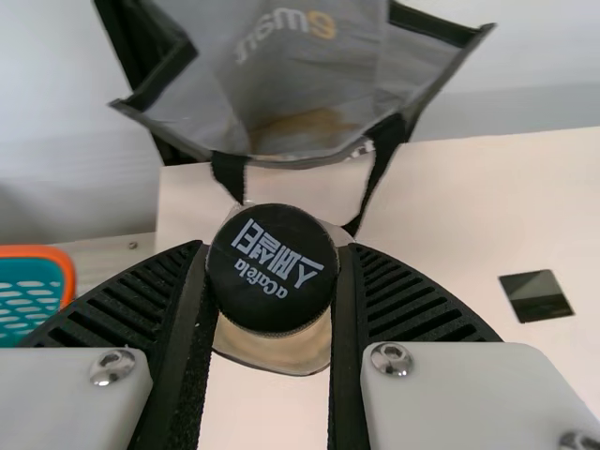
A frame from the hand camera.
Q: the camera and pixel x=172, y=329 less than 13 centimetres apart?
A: yep
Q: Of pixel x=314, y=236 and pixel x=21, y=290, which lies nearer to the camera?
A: pixel x=314, y=236
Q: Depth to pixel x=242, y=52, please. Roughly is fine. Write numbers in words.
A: forty-seven centimetres
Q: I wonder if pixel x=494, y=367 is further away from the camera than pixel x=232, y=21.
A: nope
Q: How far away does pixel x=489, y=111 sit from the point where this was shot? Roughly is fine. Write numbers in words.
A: seventy-four centimetres
